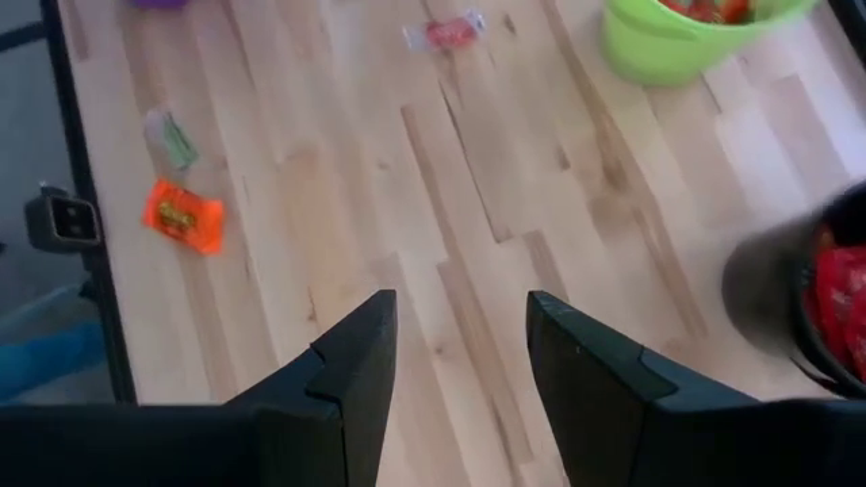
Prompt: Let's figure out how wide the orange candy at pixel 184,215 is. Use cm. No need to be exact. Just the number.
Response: 5

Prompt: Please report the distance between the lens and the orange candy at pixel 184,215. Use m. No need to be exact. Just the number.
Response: 0.41

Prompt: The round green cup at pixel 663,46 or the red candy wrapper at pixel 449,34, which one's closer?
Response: round green cup

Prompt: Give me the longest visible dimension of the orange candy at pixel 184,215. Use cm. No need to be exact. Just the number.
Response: 8

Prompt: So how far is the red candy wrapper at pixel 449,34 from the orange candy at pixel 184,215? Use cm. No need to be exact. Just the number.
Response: 31

